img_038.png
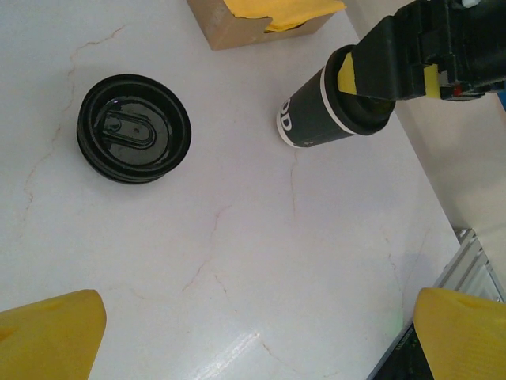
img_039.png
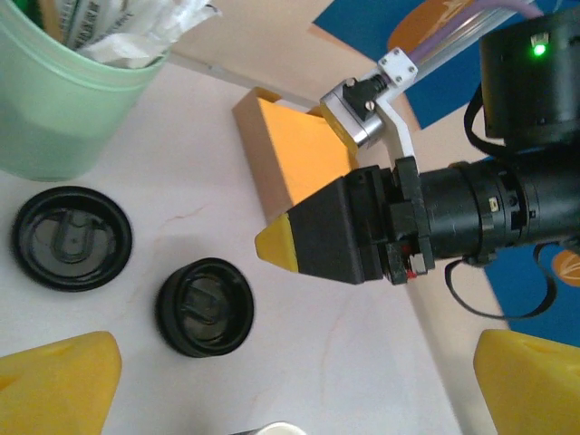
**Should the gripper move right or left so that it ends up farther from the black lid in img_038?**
right

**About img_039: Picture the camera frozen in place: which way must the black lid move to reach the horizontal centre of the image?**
right

